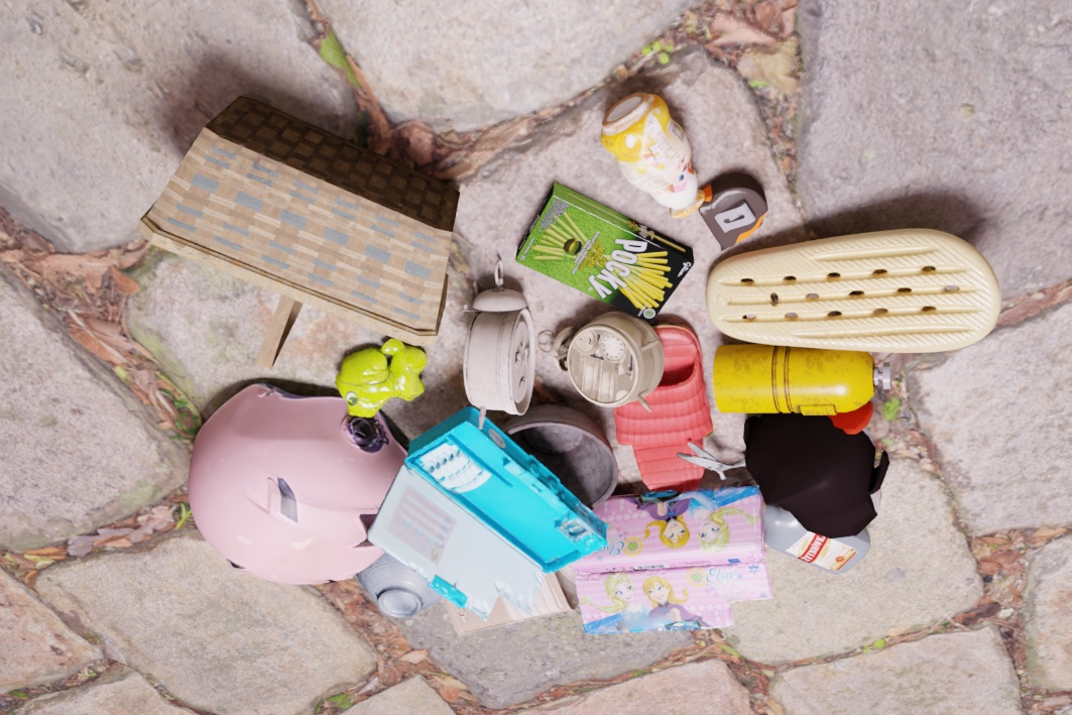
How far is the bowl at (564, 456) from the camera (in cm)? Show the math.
Opposite edges: (514, 416), (606, 499)
Physical size parallel to the image plane ≈ 13.5 cm
Size in the image = √((606 - 514)² + (499 - 416)²) = 124 px
Focal length ≈ 930 px
Depth = focal length × physical size / size in the image = 930 × 13.5 / 124 = 101.2 cm
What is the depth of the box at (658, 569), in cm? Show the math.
Opposite edges: (570, 567), (766, 567)
Physical size parallel to the image plane ≈ 21.8 cm
Size in the image = 766 - 570 = 196 px
Depth = focal length × physical size / size in the image = 930 × 21.8 / 196 = 103.4 cm
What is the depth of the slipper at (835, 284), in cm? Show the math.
Opposite edges: (706, 291), (1001, 291)
Physical size parallel to the image plane ≈ 27.4 cm
Size in the image = 1001 - 706 = 295 px
Depth = focal length × physical size / size in the image = 930 × 27.4 / 295 = 86.4 cm
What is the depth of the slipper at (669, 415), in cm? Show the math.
Opposite edges: (654, 324), (680, 490)
Physical size parallel to the image plane ≈ 17.9 cm
Size in the image = √((680 - 654)² + (490 - 324)²) = 168 px
Depth = focal length × physical size / size in the image = 930 × 17.9 / 168 = 99.1 cm
